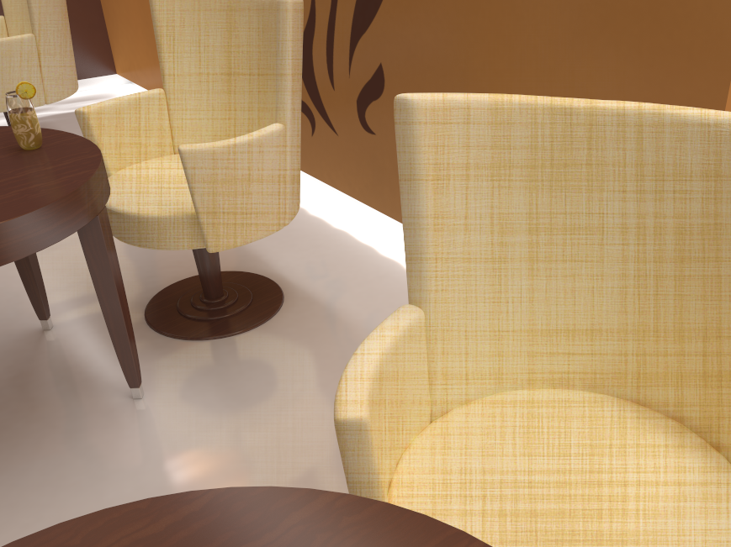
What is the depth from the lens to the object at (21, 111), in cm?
196.4
